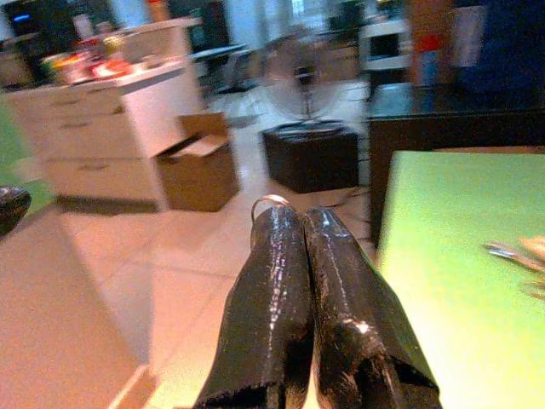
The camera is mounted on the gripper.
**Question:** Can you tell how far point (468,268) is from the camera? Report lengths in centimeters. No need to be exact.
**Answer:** 42

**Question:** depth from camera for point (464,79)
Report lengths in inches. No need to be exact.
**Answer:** 41

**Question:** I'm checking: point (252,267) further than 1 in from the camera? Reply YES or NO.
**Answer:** YES.

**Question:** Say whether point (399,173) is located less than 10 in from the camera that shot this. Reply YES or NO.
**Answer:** NO.

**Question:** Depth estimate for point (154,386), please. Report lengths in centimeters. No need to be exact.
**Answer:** 94

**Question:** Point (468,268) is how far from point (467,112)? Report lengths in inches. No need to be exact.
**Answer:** 26

